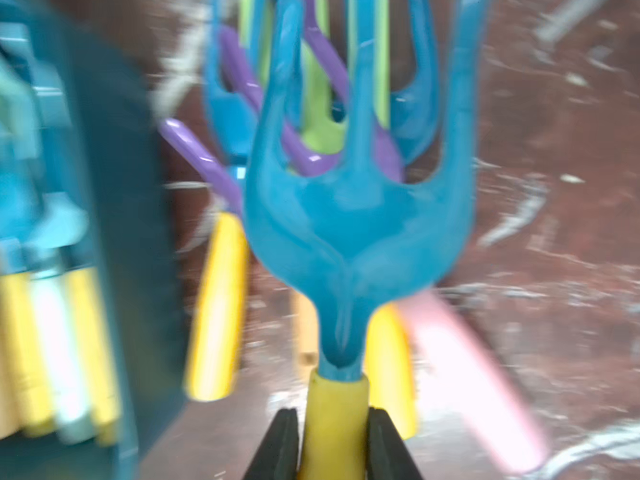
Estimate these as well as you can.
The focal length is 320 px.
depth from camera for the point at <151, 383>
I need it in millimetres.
164 mm
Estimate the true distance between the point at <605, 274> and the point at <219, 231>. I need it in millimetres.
190 mm
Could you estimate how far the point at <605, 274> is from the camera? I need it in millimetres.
145 mm
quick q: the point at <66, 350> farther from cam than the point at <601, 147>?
yes
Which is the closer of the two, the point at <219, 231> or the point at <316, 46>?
the point at <316, 46>
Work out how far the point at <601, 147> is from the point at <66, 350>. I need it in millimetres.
296 mm
